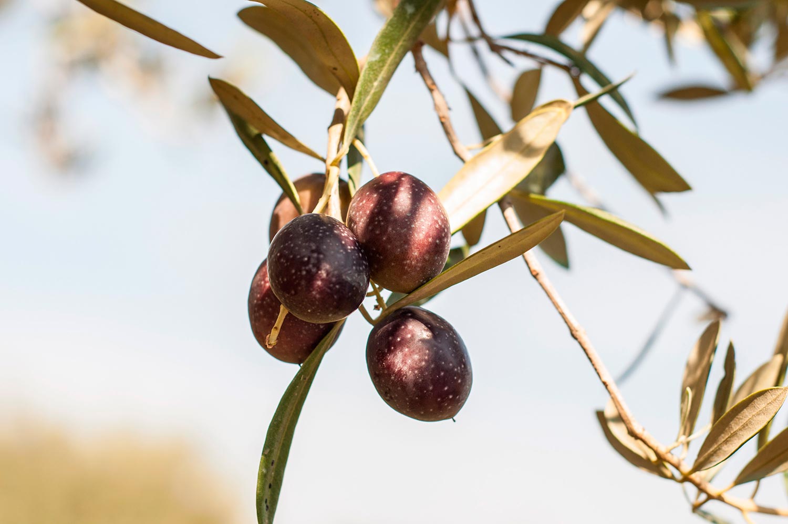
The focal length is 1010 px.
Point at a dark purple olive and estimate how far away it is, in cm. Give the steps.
Position in the image: (400, 231)
Endpoints: (382, 174), (418, 284)
Apparent size = √((418 − 382)² + (284 − 174)²) = 116 px
Actual size ≈ 2.2 cm
Depth = focal length × actual size / apparent size = 1010 × 2.2 / 116 = 19.2 cm
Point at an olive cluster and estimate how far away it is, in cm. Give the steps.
Position in the image: (341, 284)
Endpoints: (294, 183), (455, 414)
Apparent size = √((455 − 294)² + (414 − 183)²) = 282 px
Actual size ≈ 5.3 cm
Depth = focal length × actual size / apparent size = 1010 × 5.3 / 282 = 19.0 cm
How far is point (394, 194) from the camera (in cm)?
18.9
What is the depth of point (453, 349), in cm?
19.1
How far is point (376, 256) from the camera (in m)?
0.188
